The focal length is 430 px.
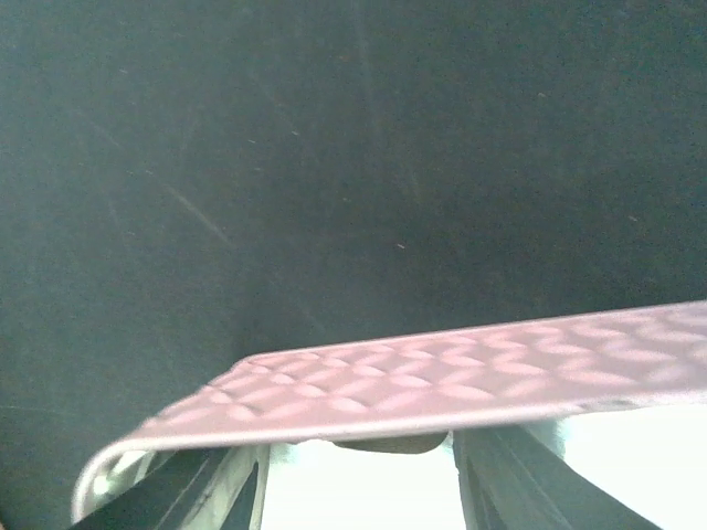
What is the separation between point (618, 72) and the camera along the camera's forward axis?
0.091 meters

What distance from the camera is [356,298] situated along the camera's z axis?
10.6cm

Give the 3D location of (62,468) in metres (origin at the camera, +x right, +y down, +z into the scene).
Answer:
(-0.086, 0.061, 0.129)

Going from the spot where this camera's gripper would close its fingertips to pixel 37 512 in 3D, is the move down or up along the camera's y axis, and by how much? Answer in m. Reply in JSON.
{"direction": "down", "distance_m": 0.043}

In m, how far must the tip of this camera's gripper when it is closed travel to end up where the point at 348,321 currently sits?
0.023

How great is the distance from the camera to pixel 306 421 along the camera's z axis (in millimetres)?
66

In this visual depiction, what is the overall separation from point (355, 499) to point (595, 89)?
0.365ft

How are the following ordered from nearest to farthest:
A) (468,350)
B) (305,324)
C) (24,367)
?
(468,350)
(305,324)
(24,367)

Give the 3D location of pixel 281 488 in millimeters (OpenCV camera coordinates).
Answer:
(-18, 58, 113)

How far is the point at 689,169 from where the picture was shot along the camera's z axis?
89 millimetres

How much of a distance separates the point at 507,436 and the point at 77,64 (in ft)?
0.467

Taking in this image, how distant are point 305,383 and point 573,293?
6.2 centimetres

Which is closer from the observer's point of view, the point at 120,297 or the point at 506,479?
the point at 506,479

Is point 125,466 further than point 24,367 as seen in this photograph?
No

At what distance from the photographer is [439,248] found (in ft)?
0.333

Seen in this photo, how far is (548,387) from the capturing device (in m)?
0.064

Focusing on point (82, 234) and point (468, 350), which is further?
point (82, 234)

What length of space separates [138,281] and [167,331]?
0.016 meters

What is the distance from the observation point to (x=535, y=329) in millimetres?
92

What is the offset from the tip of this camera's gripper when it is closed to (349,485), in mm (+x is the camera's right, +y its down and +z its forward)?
(-3, 22, 13)

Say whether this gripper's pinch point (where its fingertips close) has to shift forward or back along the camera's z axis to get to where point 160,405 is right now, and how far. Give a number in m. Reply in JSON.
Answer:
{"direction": "forward", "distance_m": 0.025}

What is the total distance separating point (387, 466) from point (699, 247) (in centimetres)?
8.5

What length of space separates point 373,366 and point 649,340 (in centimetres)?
5.0

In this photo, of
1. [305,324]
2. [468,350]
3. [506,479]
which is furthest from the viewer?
[305,324]

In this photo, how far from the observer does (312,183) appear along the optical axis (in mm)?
108

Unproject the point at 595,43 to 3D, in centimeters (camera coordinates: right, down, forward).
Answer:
(5.3, -4.8, 9.2)

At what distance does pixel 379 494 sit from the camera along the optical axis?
4.21 inches
